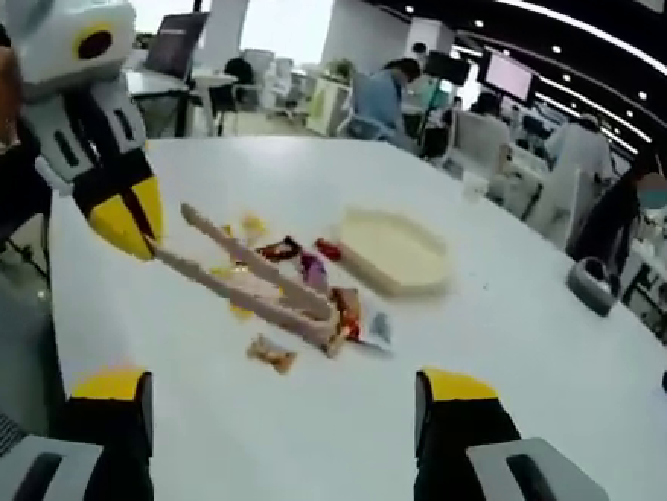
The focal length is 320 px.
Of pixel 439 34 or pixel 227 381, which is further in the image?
pixel 439 34

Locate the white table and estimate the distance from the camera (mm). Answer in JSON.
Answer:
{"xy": [523, 351], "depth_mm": 422}

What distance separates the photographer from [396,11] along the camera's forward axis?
479.6 cm

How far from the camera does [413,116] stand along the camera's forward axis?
394.2 cm

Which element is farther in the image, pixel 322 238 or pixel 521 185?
pixel 521 185

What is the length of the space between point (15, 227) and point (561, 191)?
2919 mm

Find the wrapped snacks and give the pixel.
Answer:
(302, 282)

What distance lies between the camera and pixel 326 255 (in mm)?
475

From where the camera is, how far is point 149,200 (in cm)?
17.6

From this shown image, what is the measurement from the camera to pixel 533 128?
13.931ft

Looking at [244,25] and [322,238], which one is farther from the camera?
[244,25]

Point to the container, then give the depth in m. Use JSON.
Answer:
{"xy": [393, 248], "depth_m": 0.539}

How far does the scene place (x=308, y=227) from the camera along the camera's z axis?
531 mm

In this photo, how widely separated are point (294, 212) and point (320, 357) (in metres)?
0.301

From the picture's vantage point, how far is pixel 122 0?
0.107 meters

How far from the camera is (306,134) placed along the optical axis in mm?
3864

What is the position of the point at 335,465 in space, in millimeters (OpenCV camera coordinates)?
(9, 182, 230)

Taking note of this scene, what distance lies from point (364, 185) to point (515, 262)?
41.7 cm

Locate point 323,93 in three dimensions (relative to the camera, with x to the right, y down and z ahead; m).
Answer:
(-0.080, -2.009, 3.804)

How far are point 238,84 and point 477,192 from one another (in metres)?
2.037
